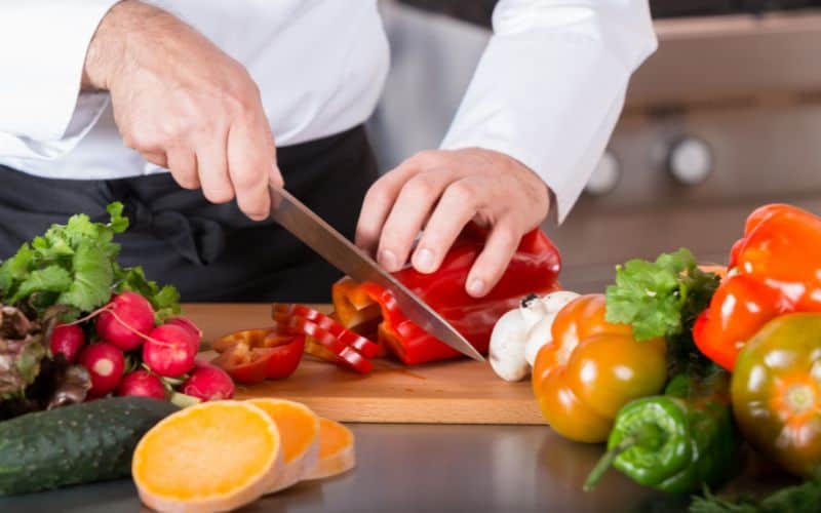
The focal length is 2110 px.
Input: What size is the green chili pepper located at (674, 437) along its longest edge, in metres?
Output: 0.08
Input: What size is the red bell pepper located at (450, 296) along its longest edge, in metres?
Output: 0.15
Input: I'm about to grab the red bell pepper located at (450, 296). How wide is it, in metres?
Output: 0.06
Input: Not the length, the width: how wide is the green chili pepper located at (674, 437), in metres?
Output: 0.05
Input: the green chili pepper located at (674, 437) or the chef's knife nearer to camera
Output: green chili pepper
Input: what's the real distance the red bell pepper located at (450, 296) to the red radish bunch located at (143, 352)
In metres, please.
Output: 0.23
